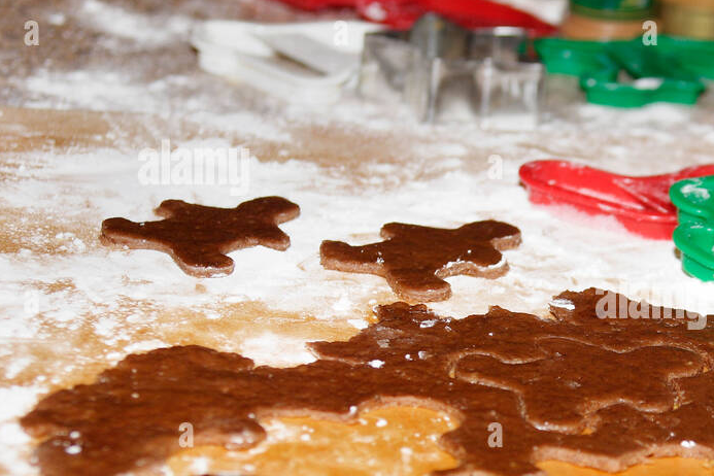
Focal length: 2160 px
The gingerbread cookie seen at (425,256) and the metal cookie cutter seen at (454,74) are 12 cm apart.
In this photo, of the metal cookie cutter seen at (454,74) and the point at (278,418), the more distant one is the metal cookie cutter seen at (454,74).
In the comparison between the point at (352,146) and the point at (511,409), the closer to the camera is the point at (511,409).
